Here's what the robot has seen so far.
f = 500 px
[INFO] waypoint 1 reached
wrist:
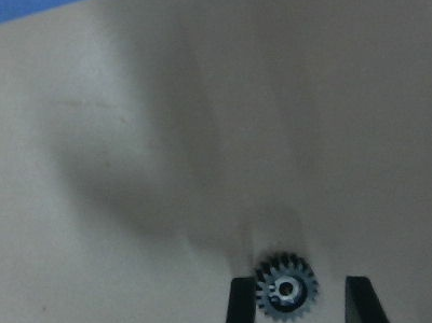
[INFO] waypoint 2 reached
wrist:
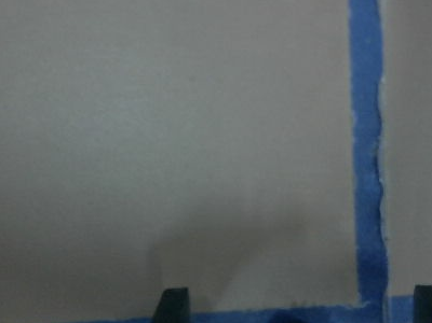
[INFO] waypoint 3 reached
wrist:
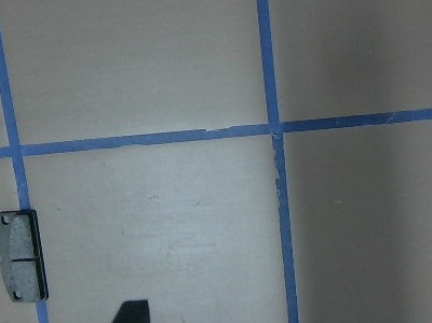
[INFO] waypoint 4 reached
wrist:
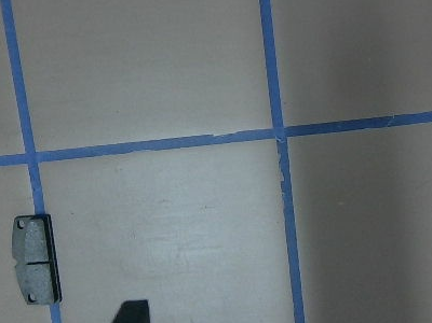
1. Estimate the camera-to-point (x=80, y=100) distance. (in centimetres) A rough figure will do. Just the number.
48
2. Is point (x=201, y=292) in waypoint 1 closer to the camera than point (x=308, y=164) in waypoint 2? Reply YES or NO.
NO
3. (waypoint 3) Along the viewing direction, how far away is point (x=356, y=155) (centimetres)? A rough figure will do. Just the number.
45
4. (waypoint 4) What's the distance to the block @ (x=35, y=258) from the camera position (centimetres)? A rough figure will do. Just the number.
51
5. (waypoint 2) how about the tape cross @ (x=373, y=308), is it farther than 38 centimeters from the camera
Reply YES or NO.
NO
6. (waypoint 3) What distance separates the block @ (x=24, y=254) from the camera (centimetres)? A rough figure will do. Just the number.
49
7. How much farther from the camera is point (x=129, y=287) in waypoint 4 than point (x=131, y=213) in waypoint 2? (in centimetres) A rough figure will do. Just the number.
35
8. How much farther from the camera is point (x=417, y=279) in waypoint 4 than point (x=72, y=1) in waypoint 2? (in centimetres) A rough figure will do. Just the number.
33
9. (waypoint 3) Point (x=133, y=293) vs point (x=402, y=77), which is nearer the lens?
point (x=402, y=77)
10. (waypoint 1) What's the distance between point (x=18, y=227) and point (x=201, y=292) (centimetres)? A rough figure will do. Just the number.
6
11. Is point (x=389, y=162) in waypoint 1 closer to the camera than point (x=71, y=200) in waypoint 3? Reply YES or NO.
YES
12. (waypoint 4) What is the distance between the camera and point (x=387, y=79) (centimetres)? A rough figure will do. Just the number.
45
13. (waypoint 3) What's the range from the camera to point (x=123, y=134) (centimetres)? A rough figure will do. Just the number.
47
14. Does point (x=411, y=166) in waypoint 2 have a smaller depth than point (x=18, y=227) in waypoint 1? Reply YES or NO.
YES
